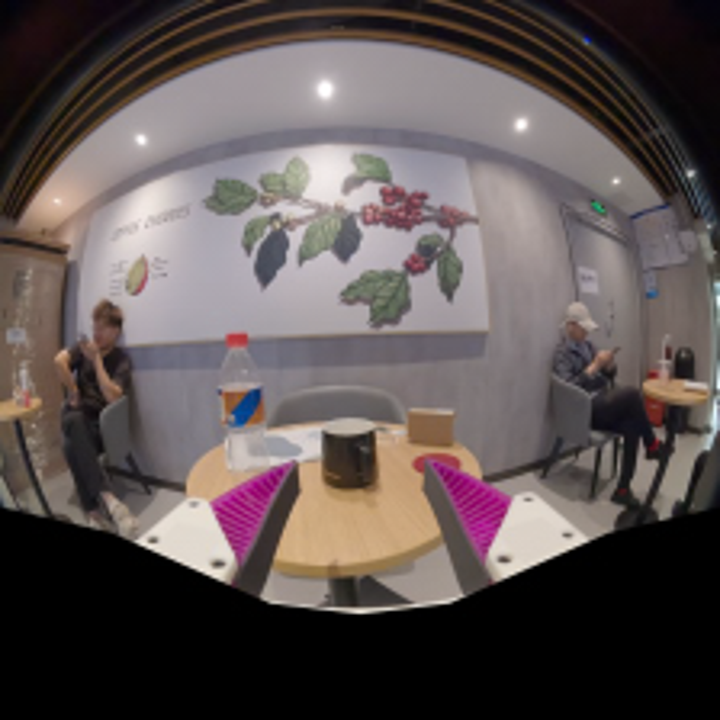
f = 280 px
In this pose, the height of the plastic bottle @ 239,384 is 232mm.
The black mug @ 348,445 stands 93mm high.
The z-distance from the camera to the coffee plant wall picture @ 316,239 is 1438mm.
